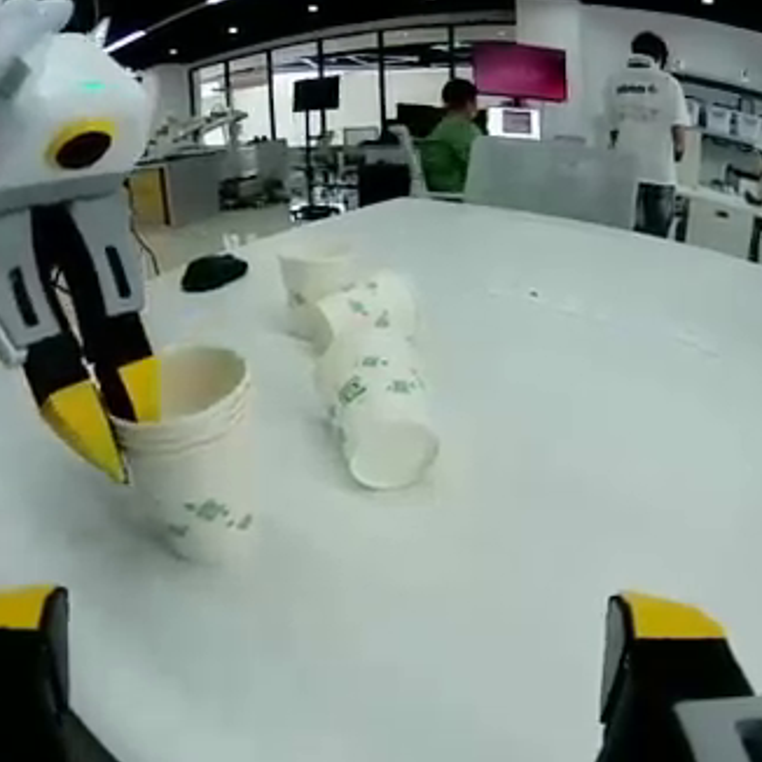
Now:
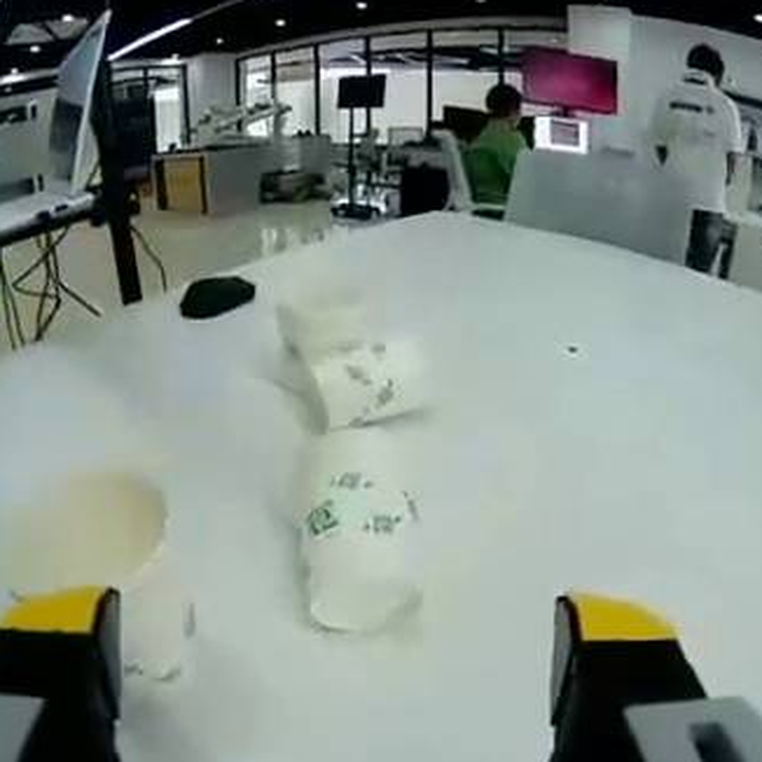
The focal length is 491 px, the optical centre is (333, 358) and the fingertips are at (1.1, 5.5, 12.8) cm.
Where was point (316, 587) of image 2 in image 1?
[353, 448]
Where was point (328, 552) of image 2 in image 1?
[359, 415]
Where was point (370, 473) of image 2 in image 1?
[385, 355]
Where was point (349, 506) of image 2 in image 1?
[372, 377]
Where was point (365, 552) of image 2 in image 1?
[390, 405]
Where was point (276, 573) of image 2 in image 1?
[313, 462]
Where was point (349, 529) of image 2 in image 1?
[375, 391]
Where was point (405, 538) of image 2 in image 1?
[420, 399]
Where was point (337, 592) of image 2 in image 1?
[373, 443]
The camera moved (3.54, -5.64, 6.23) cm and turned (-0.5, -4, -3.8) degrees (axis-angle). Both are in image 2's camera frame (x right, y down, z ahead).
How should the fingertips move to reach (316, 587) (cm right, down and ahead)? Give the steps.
Match in image 1: (353, 448)
Lens distortion: too large to triangulate
Estimated depth ≈ 20.4 cm
Right of the camera ≈ -0.7 cm
Down from the camera ≈ 10.3 cm
Offset = (right, down, depth) − fingertips = (-0.7, 10.3, 20.4) − (1.1, 5.5, 12.8) = (-1.8, 4.8, 7.6) cm
Would the fingertips close on that exact spot? no
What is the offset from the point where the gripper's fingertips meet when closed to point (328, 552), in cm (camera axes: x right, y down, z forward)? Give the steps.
Match in image 1: (359, 415)
Lens distortion: too large to triangulate
Estimated depth ≈ 20.5 cm
Right of the camera ≈ -0.2 cm
Down from the camera ≈ 8.6 cm
Offset = (right, down, depth) − fingertips = (-0.2, 8.6, 20.5) − (1.1, 5.5, 12.8) = (-1.3, 3.1, 7.7) cm
Would the fingertips close on that exact spot? no
